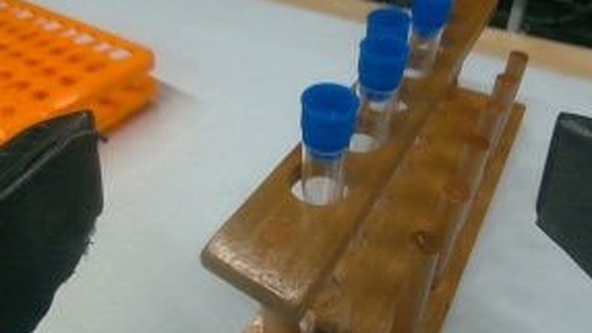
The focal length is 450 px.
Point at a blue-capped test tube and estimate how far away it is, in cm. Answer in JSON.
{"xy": [330, 100], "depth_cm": 13.0}
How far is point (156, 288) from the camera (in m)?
0.220
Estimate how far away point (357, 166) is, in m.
0.161
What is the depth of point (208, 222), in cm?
25.3
